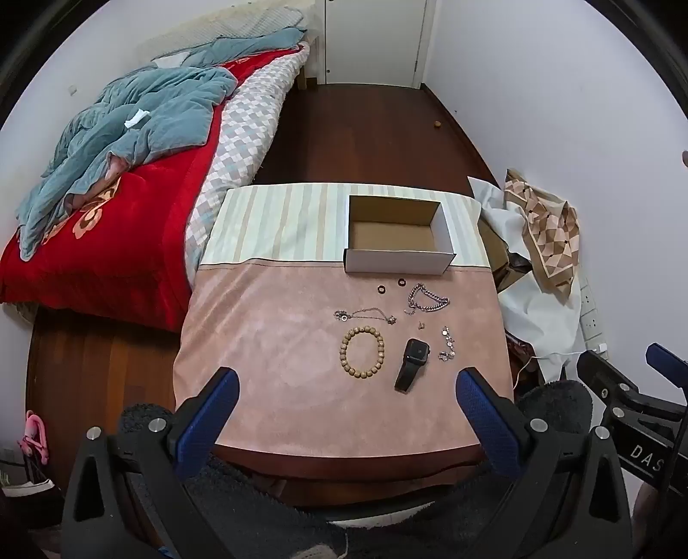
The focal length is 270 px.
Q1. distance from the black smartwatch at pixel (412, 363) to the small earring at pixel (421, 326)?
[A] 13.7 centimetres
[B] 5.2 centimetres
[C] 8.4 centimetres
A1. [C]

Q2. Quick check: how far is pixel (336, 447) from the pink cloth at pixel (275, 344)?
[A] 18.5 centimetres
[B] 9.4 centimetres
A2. [A]

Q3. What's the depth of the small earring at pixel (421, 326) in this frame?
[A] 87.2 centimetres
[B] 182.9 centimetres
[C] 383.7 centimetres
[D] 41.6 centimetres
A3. [D]

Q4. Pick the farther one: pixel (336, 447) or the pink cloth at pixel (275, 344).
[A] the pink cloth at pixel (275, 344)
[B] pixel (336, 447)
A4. [A]

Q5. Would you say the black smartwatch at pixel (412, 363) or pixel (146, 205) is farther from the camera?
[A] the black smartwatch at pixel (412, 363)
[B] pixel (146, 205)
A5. [B]

